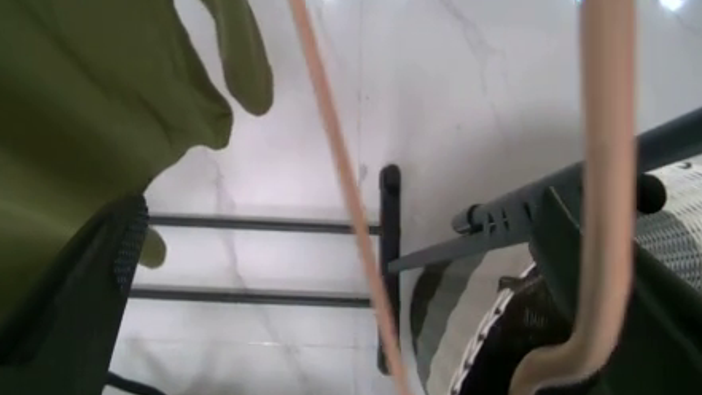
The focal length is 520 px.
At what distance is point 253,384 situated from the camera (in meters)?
0.98

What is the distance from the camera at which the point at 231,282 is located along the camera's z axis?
100.1 centimetres

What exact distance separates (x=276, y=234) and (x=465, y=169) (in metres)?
0.41

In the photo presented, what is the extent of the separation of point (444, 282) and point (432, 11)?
2.030 ft

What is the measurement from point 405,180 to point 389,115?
14.2 cm

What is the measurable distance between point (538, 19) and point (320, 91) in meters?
0.51

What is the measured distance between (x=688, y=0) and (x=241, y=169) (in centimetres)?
106.6

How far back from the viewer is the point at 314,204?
104.3 cm

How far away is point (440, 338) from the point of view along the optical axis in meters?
0.72

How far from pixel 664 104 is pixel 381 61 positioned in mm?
622

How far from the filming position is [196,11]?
3.569ft

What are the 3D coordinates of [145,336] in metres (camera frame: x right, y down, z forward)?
(-0.403, 0.273, 0.965)

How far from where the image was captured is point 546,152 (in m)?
1.11

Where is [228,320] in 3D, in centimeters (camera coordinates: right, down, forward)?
(-24.4, 24.4, 99.5)

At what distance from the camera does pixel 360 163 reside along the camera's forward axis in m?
1.07

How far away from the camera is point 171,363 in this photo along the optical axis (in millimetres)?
962

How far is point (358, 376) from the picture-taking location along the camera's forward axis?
101.0 centimetres

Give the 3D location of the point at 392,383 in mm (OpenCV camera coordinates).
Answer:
(81, 369, 1020)
